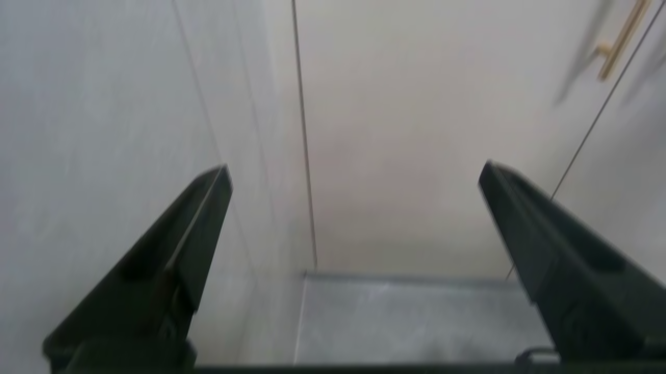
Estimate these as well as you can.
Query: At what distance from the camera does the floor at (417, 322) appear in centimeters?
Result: 72.8 cm
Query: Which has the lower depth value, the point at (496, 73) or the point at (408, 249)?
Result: the point at (496, 73)
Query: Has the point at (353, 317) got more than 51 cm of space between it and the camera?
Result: yep
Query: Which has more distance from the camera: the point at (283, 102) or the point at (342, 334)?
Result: the point at (342, 334)
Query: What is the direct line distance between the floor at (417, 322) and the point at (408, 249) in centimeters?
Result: 15.6 cm
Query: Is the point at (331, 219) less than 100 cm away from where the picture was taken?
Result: yep
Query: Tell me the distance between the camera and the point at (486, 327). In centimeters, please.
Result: 71.6 cm
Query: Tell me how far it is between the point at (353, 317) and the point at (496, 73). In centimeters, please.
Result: 54.6 cm
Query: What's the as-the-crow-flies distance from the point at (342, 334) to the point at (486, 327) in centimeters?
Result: 30.4 cm
